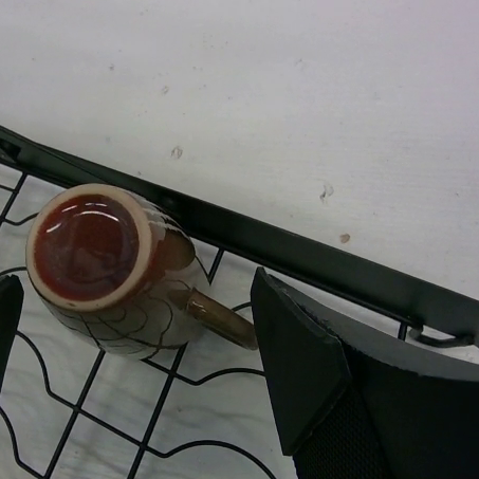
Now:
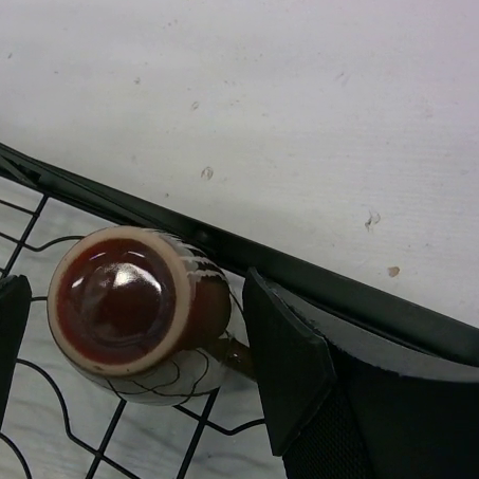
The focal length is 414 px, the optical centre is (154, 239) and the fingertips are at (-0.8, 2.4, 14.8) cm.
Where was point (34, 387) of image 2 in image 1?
[15, 354]
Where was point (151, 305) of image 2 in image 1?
[117, 249]
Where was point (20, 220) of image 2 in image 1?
[0, 197]
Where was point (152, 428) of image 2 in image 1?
[127, 388]
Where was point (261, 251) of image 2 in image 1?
[227, 217]
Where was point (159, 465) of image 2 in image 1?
[132, 420]
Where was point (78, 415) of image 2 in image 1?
[58, 378]
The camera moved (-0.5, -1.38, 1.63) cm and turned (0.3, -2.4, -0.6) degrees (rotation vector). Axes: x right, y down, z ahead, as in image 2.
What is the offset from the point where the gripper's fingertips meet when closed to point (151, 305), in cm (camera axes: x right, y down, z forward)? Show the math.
Same point in image 1: (117, 249)
Lens distortion: small
Corrected for the turn = (117, 249) rotated by (-0.3, 2.4, 0.6) degrees = (134, 251)
Parallax in y = 251 - 305 = -54 px
Pixels from centre = 251 - 239 = 12 px
Depth = (focal length * move down - pixels from centre * move ahead) / parallax = (414 * (-1.38) - 12 * 1.63) / (-54) = (-571.32 - 19.56) / (-54) = -590.88 / (-54) = 10.9 cm
Right of the camera = (x - centre x) * depth / focal length = (151 - 154) * 10.9 / 414 = -0.1 cm
Down from the camera = (y - centre y) * depth / focal length = (305 - 239) * 10.9 / 414 = 1.7 cm
From the fingertips = (right, down, depth) - fingertips = (-0.1, 1.7, 10.9) - (-0.8, 2.4, 14.8) = (0.7, -0.7, -3.9) cm
Between the fingers? no
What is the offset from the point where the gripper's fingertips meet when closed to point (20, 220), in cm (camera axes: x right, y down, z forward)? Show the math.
Same point in image 1: (0, 197)
Lens distortion: small
Corrected for the turn = (0, 197) rotated by (-0.3, 2.4, 0.6) degrees = (20, 198)
Parallax in y = 198 - 220 = -22 px
Pixels from centre = 198 - 239 = -41 px
Depth = (focal length * move down - pixels from centre * move ahead) / parallax = (414 * (-1.38) - (-41) * 1.63) / (-22) = (-571.32 - (-66.83)) / (-22) = -504.49 / (-22) = 22.9 cm
Right of the camera = (x - centre x) * depth / focal length = (20 - 154) * 22.9 / 414 = -7.4 cm
Down from the camera = (y - centre y) * depth / focal length = (220 - 239) * 22.9 / 414 = -1.1 cm
From the fingertips = (right, down, depth) - fingertips = (-7.4, -1.1, 22.9) - (-0.8, 2.4, 14.8) = (-6.6, -3.5, 8.1) cm
Between the fingers? no
